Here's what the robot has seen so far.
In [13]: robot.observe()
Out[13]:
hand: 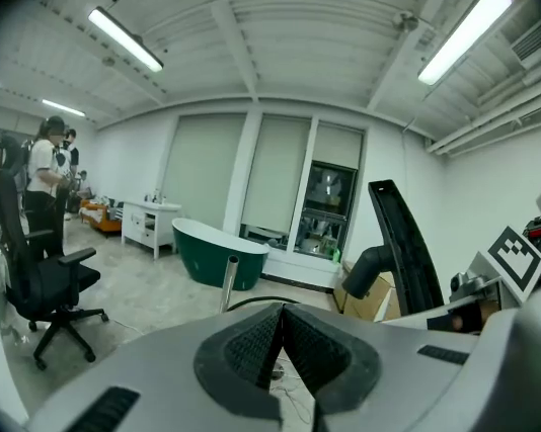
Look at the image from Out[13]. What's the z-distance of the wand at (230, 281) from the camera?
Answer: Approximately 0.44 m
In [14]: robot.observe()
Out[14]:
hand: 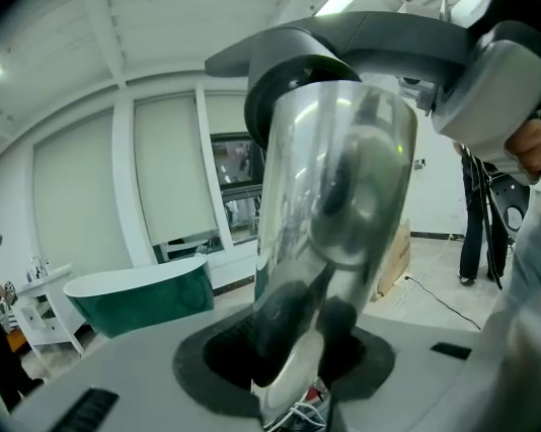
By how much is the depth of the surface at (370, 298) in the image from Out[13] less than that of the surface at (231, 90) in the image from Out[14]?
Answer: 0.84 m
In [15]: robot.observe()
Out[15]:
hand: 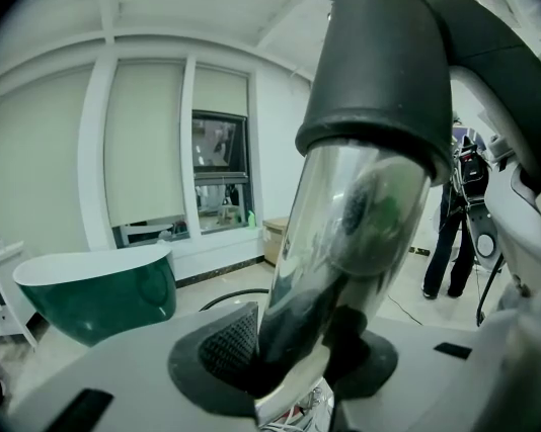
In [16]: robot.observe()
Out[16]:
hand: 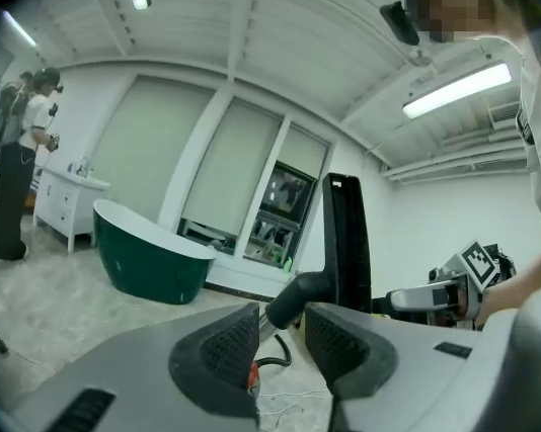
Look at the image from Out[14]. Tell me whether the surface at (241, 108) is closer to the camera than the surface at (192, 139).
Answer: No
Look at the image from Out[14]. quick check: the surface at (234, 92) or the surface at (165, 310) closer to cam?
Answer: The surface at (165, 310)
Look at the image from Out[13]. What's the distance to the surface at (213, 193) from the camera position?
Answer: Approximately 2.38 m
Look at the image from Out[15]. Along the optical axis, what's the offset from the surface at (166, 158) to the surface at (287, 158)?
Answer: Approximately 0.61 m
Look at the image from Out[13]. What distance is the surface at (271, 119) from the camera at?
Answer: Approximately 2.29 m
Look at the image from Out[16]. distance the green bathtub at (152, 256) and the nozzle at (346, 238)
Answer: Approximately 1.35 m
